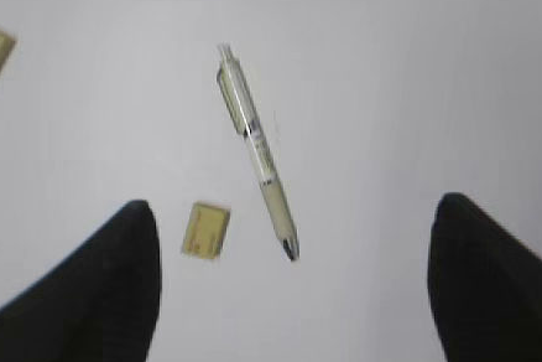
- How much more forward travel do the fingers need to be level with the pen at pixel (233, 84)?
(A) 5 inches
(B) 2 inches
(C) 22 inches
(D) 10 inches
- (D)
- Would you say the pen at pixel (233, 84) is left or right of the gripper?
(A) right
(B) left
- (B)
